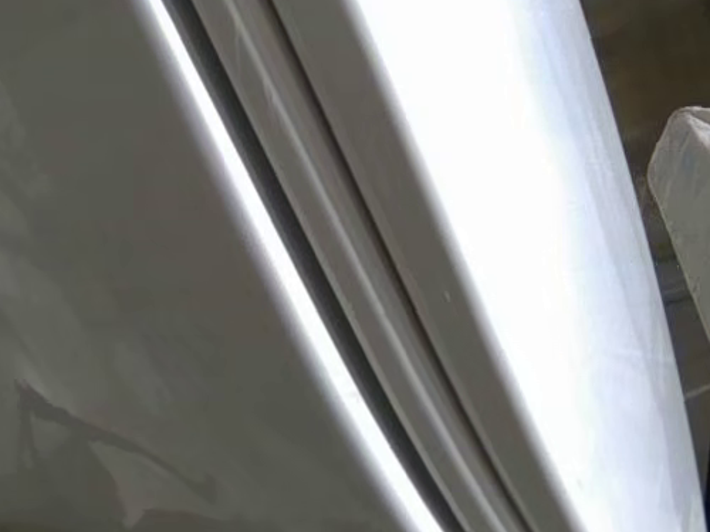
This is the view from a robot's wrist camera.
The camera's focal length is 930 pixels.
[request] how far is point <146, 176> from point <362, 406> in real life
[reply] 8.6 centimetres
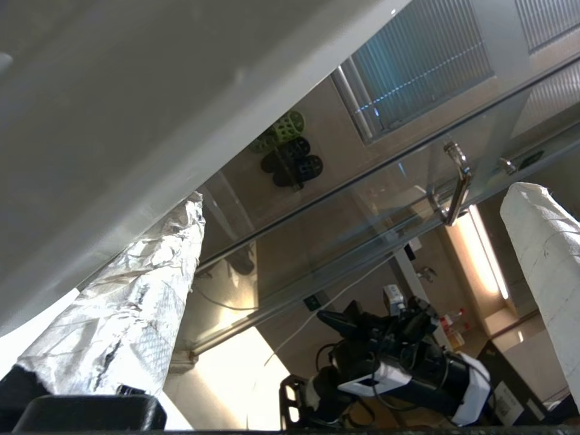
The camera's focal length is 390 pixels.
[request] how far is point <457, 84> from point <380, 55> in real life
[reply] 36.3 centimetres
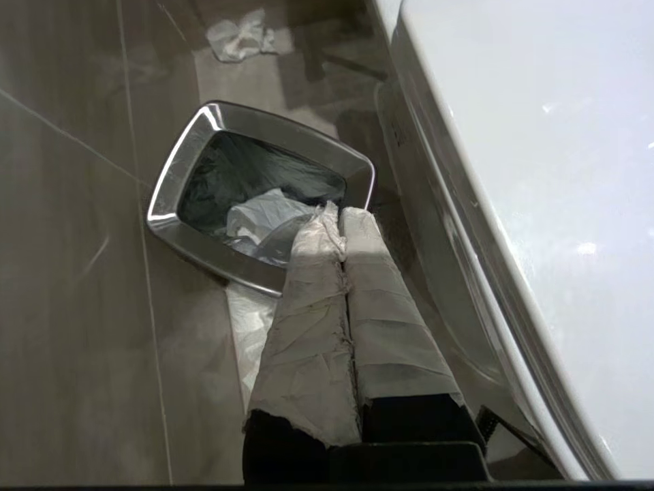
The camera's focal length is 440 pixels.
[request] how far is point <75, 444> from point <287, 98> in real life
[reply] 71.8 centimetres
